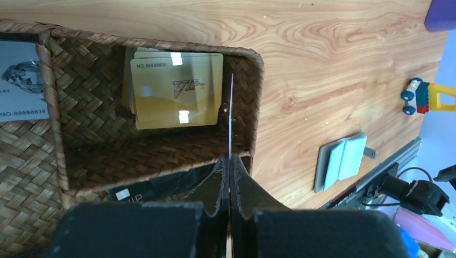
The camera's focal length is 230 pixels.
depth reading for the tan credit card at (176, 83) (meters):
0.212
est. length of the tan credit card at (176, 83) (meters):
0.086
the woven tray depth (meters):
0.207
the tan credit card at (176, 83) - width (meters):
0.049
